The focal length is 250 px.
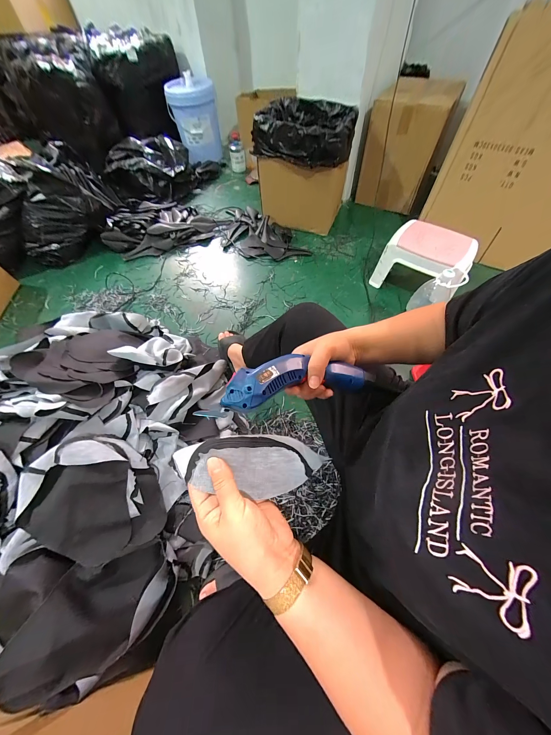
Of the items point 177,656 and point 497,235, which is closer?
point 177,656

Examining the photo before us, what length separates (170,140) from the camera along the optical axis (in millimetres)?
1404

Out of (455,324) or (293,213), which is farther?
(293,213)

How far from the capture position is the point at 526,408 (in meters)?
0.194

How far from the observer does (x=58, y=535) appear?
0.534m

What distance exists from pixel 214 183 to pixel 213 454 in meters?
1.868

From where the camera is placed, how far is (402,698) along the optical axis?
0.640 ft

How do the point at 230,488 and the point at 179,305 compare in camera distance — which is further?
the point at 179,305

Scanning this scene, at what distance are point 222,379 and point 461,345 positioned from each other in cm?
70.5

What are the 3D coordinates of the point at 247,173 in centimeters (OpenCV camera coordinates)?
(-17.9, -126.0, 164.1)

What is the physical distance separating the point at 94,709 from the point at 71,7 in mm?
2688

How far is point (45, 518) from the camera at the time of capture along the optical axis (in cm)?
52.7

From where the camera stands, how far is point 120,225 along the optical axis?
1.215m

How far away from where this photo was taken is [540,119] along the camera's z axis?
34.50 inches

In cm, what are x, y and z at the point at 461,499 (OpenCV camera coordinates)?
(15.1, 10.7, 20.5)

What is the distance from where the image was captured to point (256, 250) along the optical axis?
124.1cm

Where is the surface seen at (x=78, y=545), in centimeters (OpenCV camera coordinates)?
(-42.4, 38.2, 54.2)

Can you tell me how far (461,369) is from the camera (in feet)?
0.817

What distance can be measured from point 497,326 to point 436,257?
2.854 ft

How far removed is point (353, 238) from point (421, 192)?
524 mm

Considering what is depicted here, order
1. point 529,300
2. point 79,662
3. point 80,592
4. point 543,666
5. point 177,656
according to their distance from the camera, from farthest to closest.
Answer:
point 80,592
point 79,662
point 177,656
point 529,300
point 543,666

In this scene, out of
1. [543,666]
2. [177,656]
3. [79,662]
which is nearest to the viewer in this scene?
[543,666]

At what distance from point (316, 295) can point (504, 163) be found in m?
0.838
